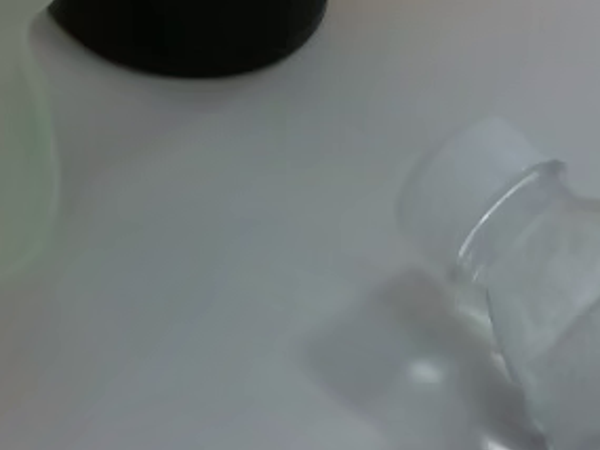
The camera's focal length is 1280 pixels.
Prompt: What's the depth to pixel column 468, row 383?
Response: 28.2 centimeters

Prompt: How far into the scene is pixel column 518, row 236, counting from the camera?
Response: 25.6 centimeters

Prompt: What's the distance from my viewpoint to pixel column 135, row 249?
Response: 29.1 centimeters

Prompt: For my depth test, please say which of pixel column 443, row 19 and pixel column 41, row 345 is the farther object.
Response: pixel column 443, row 19

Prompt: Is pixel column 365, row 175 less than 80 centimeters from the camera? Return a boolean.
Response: true

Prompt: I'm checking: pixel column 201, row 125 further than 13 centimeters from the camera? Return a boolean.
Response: true

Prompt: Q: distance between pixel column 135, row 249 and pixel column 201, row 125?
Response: 4.3 centimeters

